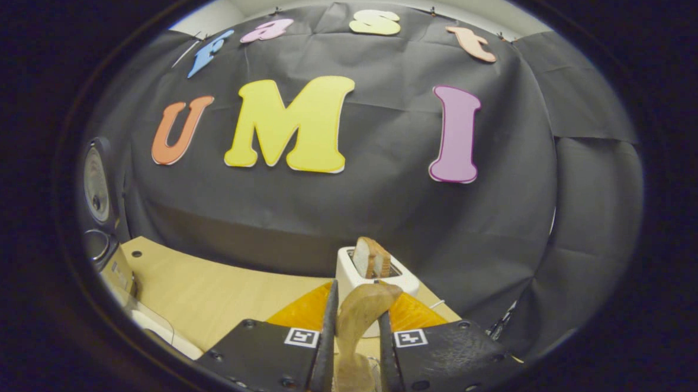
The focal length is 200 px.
1. Between the point at 299,293 and the wooden spoon at 357,328, what's closest to the camera? Reply in plain English.
The wooden spoon at 357,328, it seems.
2. Guess how far the point at 423,180 is from the lens. Reply in plain English.
I'd say 18.7 inches.
3. Along the viewing direction, how far away is the point at 386,148? Reply in plain English.
I'd say 18.5 inches.
4. Less than 13 inches between the lens and the point at 245,222? (yes/no)
no
5. What is the true 3D distance from the point at 300,161 to the wooden spoon at 357,328? Reply in plain English.
Best guess: 17.5 inches.
6. distance camera the point at 392,235
Reply in plain English.
Somewhere near 19.6 inches.
7. From this vantage point, how far off is the point at 300,161? Reply in plain English.
Its depth is about 18.7 inches.
